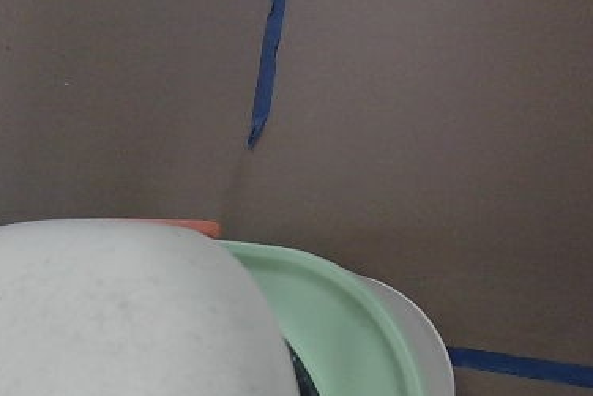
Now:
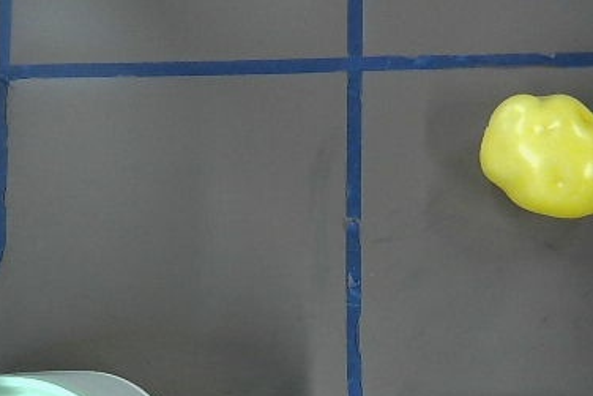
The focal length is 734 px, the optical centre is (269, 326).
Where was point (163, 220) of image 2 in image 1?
[472, 90]
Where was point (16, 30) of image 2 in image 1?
out of view
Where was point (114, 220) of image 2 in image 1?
[407, 87]
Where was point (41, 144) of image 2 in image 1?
out of view
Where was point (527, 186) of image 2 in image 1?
out of view
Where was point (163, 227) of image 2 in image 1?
[471, 101]
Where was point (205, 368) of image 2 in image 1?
[502, 294]
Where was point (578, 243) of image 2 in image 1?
out of view
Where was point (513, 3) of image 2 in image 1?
out of view
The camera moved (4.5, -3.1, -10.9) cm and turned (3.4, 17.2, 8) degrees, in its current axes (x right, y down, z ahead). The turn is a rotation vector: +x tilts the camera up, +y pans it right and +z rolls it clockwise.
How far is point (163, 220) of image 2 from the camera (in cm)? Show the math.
Same point in image 1: (472, 90)
Lens distortion: small
With the camera's turn undone = (472, 90) rotated by (-3.4, -17.2, -8) degrees = (216, 134)
Disparity in y = 134 − 220 = -86 px
Pixels from centre = 134 − 326 = -192 px
Depth = (focal length × move down − pixels from centre × move ahead) / disparity = (734 × (-3.1) − (-192) × (-10.9)) / (-86) = (-2275.4 − 2092.8) / (-86) = -4368.2 / (-86) = 50.8 cm
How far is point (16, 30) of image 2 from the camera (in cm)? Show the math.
Same point in image 1: out of view, so can't triangulate
Depth by eye ≈ 51.4 cm
